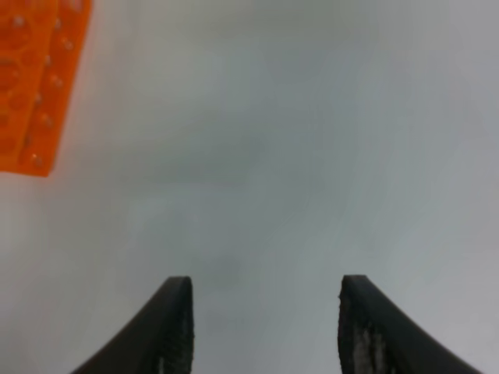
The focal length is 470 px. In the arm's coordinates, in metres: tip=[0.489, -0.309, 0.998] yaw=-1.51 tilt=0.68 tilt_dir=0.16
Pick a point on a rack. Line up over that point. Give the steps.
Rack: at (35, 78)
Going straight down, the gripper lands at: (270, 316)
Offset right in the picture ≈ -0.177 m
Offset up in the picture ≈ 0.178 m
Picture right, in the arm's axes = (cos(yaw), sin(yaw)) = (cos(-1.51), sin(-1.51)) = (0.061, -0.998)
Picture up, in the arm's axes = (-sin(yaw), cos(yaw)) = (0.998, 0.061)
Move = offset right * picture right + offset up * picture up = -0.177 * (0.061, -0.998) + 0.178 * (0.998, 0.061) = (0.167, 0.188) m
Target = tip + move = (0.489, -0.309) + (0.167, 0.188) = (0.656, -0.121) m
Length of the move = sqrt(0.167^2 + 0.188^2) = 0.251 m
Lined up before moving (within 0.02 m)? 0.251 >= 0.02, so no
